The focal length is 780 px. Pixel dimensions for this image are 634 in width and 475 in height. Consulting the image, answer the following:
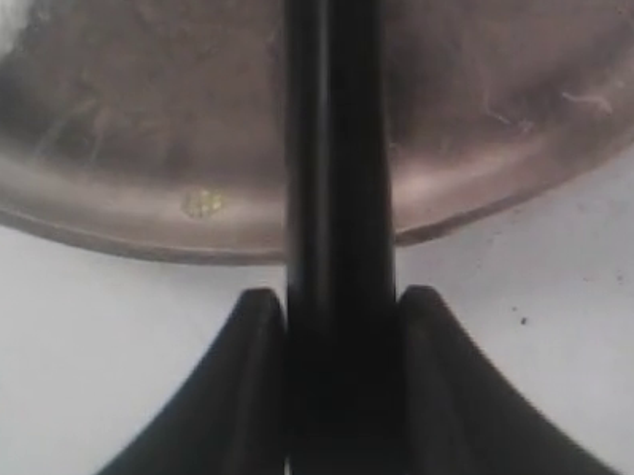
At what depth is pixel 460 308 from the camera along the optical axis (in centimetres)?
17.2

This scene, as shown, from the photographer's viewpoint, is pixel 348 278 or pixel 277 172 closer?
pixel 348 278

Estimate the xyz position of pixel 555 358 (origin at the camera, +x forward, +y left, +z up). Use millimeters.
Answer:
(173, -52, -26)

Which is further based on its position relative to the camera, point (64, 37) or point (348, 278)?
point (64, 37)

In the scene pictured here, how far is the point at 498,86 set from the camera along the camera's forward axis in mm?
152

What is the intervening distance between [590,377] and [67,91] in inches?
4.95

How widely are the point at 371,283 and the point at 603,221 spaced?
71 millimetres

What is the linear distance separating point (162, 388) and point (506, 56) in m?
0.104

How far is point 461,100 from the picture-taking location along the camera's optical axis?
153 mm

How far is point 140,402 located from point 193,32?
0.084 meters

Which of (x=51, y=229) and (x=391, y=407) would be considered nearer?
(x=391, y=407)

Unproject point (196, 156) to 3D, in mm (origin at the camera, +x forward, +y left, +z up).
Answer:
(158, 24, 16)

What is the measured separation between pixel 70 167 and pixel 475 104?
0.082 m

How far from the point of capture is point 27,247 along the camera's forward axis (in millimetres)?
175

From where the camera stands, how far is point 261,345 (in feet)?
0.349

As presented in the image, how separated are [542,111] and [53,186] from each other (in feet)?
0.324

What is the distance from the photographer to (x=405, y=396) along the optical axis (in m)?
0.114

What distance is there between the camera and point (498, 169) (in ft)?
0.511

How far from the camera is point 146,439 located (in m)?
0.084

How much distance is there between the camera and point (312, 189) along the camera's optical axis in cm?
11.8

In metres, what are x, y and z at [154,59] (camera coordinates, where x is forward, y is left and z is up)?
(0.154, 0.032, 0.035)
